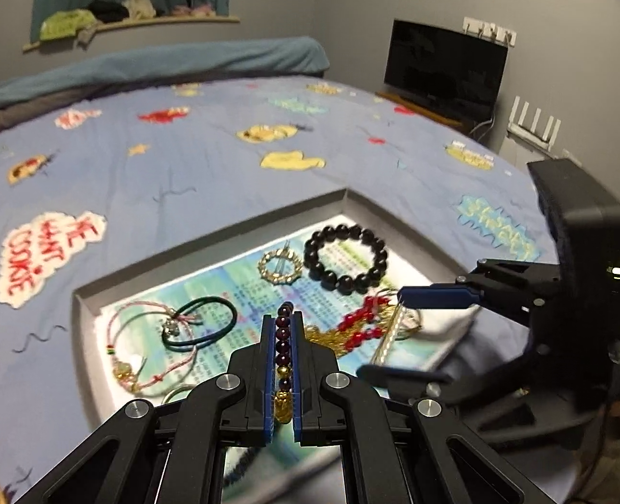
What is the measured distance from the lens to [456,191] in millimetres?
441

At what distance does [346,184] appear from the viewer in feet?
1.309

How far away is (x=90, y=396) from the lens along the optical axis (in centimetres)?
12.8

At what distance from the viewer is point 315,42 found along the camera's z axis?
1072mm

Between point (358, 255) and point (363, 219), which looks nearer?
point (358, 255)

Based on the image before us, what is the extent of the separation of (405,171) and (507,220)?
0.194 metres

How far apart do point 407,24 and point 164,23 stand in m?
1.607

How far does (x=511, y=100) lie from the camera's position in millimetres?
1078

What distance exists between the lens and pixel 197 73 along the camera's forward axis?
2.867 feet

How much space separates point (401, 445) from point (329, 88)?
1.087 meters

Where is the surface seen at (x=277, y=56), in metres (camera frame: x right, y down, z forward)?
(-0.115, -0.788, 1.003)

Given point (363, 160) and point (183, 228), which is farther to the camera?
point (363, 160)

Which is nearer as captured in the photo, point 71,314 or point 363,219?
point 71,314

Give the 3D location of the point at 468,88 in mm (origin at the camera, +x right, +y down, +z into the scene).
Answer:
(823, -816, 1177)

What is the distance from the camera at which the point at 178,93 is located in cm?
75.4

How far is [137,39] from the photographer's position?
4.529 ft

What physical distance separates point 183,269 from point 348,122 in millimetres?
555
